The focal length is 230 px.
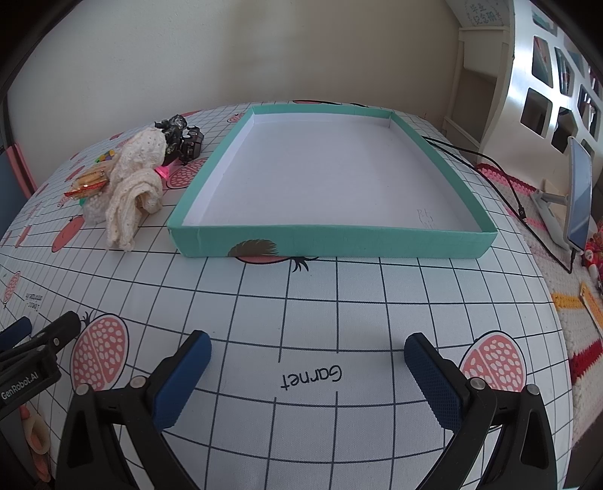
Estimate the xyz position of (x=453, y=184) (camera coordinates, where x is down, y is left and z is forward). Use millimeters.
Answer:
(-78, -141, 179)

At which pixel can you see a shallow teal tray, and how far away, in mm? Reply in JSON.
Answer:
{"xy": [332, 236], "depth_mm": 133}

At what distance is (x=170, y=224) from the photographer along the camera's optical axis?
0.407ft

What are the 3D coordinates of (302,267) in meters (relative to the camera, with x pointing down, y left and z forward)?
(0.001, 0.003, 0.146)

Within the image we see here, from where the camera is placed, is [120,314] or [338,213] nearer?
[120,314]

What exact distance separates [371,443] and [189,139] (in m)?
0.329

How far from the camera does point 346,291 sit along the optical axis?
134 millimetres

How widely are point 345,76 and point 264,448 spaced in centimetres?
65.2

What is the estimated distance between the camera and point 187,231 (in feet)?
0.413

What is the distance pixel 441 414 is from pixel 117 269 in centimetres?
22.7

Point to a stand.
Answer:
(553, 225)

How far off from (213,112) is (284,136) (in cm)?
28.8

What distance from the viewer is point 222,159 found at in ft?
0.677

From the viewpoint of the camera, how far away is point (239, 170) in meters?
0.217

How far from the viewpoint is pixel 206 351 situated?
101mm

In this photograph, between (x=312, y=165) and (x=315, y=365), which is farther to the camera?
(x=312, y=165)

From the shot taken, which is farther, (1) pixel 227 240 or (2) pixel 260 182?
(2) pixel 260 182

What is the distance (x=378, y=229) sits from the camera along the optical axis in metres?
0.128

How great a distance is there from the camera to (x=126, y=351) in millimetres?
105
